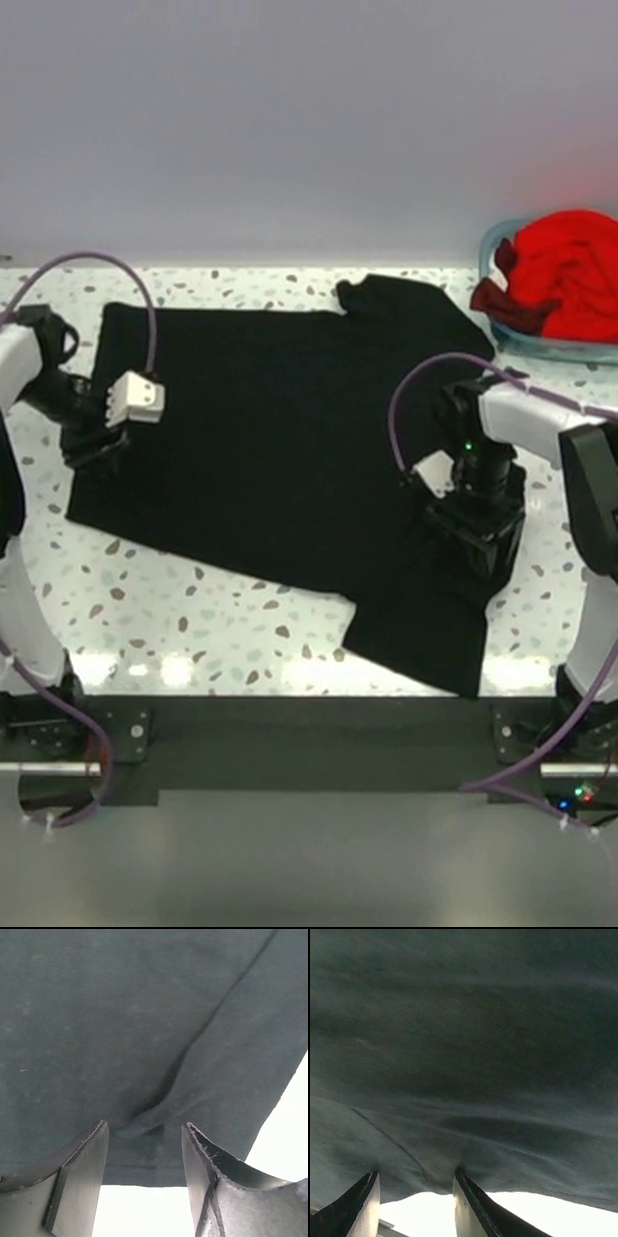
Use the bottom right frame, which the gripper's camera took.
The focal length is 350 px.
The gap between the jaw tips and the black cloth @ (420, 1076) is about 2.6 in.
